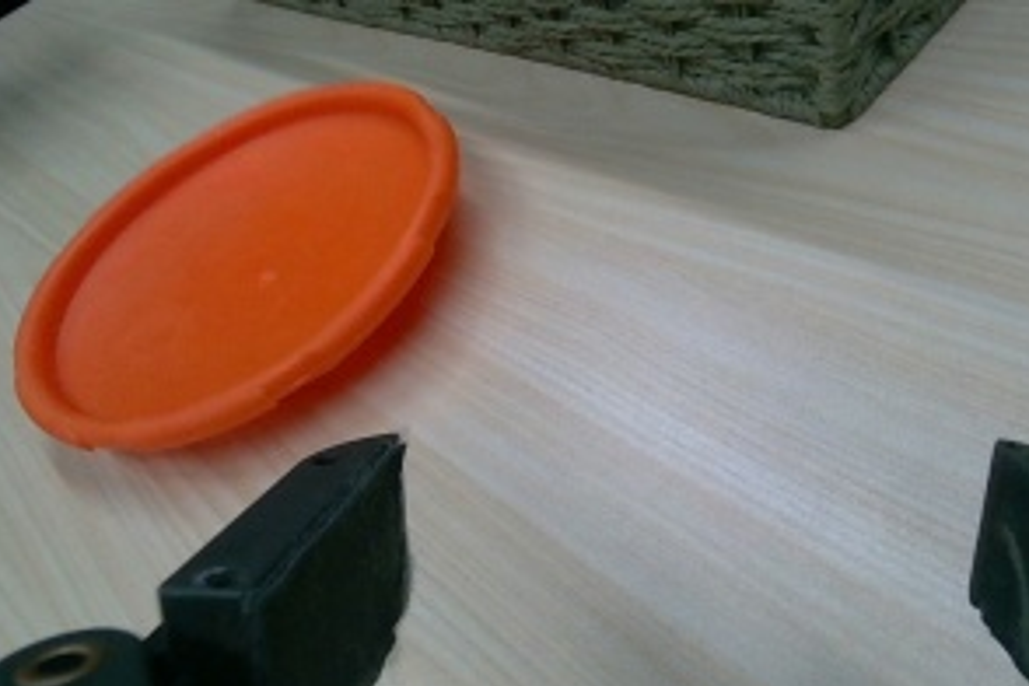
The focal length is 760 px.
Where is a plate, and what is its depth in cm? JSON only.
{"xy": [243, 264], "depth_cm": 25.2}
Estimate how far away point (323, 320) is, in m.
0.22
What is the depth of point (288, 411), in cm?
21.3
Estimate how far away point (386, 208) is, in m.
0.24
